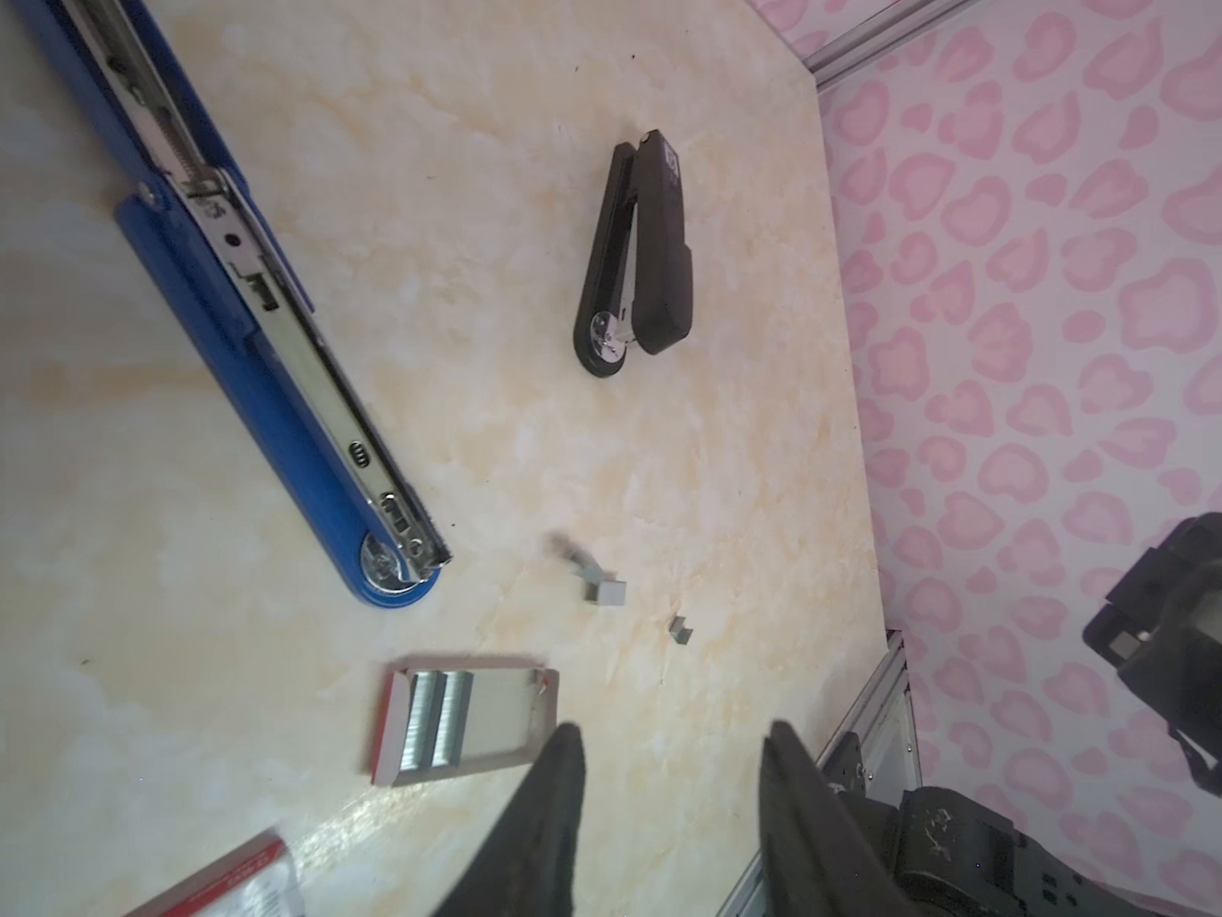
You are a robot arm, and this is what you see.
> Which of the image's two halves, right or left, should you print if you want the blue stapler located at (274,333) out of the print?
right
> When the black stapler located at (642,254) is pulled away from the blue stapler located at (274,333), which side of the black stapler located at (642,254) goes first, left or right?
right
